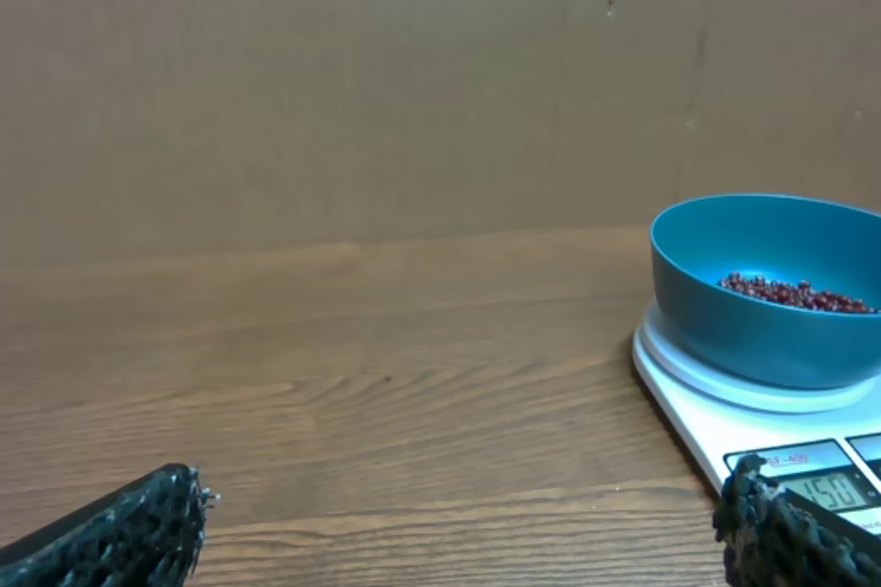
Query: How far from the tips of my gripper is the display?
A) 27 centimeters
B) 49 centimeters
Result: A) 27 centimeters
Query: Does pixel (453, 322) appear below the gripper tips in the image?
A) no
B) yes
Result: A) no
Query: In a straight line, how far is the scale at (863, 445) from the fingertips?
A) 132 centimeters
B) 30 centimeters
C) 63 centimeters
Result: B) 30 centimeters
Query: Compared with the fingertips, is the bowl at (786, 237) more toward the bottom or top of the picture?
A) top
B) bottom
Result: A) top
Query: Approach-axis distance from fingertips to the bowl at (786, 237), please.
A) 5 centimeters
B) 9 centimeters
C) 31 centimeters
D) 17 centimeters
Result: C) 31 centimeters
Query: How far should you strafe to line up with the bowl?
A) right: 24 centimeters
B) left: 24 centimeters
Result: A) right: 24 centimeters
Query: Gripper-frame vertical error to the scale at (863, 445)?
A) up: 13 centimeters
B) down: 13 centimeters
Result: B) down: 13 centimeters
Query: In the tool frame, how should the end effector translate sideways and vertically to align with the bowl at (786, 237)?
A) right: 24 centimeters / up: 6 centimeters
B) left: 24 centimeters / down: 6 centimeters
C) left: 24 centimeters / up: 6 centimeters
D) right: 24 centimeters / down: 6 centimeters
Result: D) right: 24 centimeters / down: 6 centimeters
